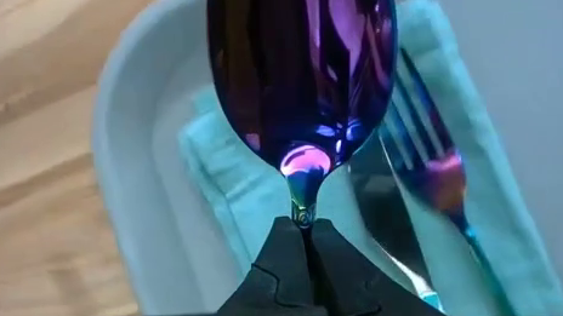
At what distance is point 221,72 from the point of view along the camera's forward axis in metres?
0.099

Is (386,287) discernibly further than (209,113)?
No

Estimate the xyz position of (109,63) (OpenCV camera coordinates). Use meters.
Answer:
(-0.077, -0.043, 0.177)

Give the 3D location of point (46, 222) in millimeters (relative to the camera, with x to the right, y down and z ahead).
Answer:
(-128, 35, 210)

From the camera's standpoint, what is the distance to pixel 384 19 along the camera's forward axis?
0.305 feet

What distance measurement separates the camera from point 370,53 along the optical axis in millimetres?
94

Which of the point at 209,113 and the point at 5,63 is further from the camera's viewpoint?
the point at 5,63

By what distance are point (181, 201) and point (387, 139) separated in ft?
0.322

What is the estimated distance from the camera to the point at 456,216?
16.0 centimetres

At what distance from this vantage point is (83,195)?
205mm

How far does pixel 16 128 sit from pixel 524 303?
261 millimetres

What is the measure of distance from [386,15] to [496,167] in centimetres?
9.7

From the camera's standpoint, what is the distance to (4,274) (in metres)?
0.216

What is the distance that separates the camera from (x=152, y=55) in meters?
0.177

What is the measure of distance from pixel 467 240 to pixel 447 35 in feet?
0.275

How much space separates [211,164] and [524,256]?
136mm

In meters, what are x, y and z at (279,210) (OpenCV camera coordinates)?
(-0.001, 0.023, 0.174)

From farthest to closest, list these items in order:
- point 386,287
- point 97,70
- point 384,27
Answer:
point 97,70
point 384,27
point 386,287

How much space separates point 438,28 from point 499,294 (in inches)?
4.38

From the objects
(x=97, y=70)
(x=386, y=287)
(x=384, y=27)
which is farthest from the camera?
(x=97, y=70)

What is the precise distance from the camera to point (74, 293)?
20.7 cm

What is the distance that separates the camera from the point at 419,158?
0.526 ft

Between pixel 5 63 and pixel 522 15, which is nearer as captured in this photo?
pixel 522 15
